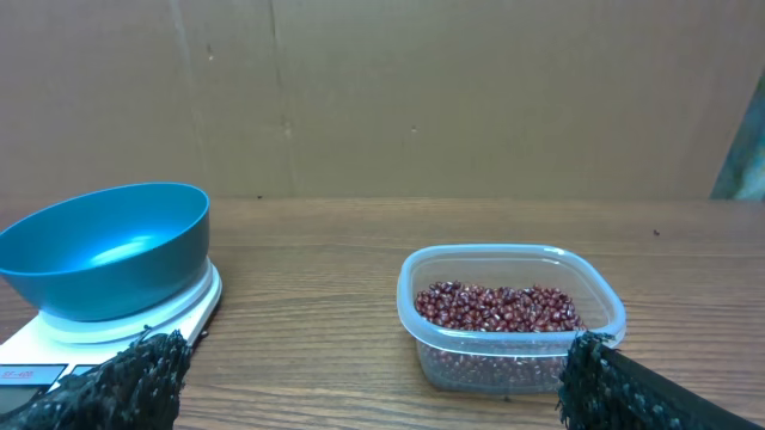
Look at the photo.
After a 40 centimetres push forward along its pointing axis, is the end effector still shy of the bowl seen at 86,252?
Answer: no
Would the gripper have to move left or right to meet the scale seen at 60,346?
Answer: left
How far should I advance the hand so its fingertips are level with the scale?
Answer: around 16.8 centimetres
